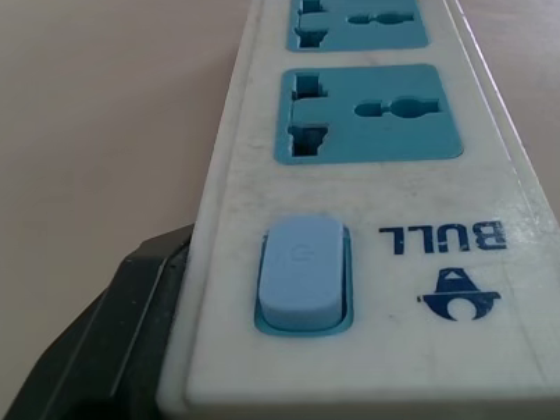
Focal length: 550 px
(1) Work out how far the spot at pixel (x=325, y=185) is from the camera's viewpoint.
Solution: 0.09 metres.
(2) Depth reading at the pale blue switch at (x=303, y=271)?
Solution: 0.07 metres.
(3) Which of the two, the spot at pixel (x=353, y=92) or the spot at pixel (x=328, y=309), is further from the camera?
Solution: The spot at pixel (x=353, y=92).
